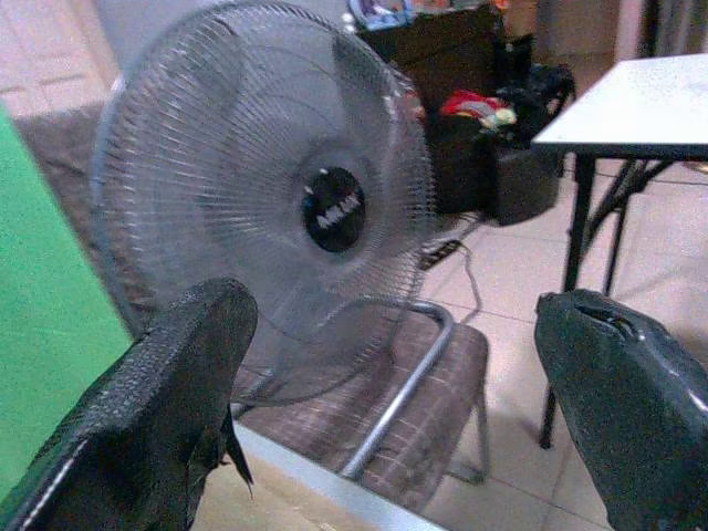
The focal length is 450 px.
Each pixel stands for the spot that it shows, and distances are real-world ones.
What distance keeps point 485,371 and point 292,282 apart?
1.464 feet

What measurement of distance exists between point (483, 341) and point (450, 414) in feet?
0.486

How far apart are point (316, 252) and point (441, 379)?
1.112ft

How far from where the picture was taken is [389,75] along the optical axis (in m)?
0.563

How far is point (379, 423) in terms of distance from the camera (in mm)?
637

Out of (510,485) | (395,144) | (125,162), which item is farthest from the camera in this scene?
(510,485)

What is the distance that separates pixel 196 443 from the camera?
0.238 ft

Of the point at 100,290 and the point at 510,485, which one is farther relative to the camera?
the point at 510,485

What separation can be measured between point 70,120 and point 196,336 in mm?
722

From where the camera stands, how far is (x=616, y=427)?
0.240 feet

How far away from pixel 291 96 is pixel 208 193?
0.143 m

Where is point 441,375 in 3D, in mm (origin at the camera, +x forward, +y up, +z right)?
(715, -172, 133)

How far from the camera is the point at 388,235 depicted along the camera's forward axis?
23.14 inches

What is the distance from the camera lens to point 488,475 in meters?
0.979

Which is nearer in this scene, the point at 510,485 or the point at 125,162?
the point at 125,162

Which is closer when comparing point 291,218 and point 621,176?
point 291,218

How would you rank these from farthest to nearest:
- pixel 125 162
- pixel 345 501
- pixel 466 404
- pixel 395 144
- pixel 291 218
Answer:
pixel 466 404 → pixel 395 144 → pixel 291 218 → pixel 125 162 → pixel 345 501

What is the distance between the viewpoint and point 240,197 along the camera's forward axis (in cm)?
43.4

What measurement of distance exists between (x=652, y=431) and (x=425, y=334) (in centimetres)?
72.6

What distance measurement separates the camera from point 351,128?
53.2cm

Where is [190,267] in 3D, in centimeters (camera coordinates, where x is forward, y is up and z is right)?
(40.8, 0.0, -15.1)

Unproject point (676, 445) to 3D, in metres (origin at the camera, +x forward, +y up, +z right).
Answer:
(0.061, -0.024, 0.043)

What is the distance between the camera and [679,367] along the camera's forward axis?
6.5 cm
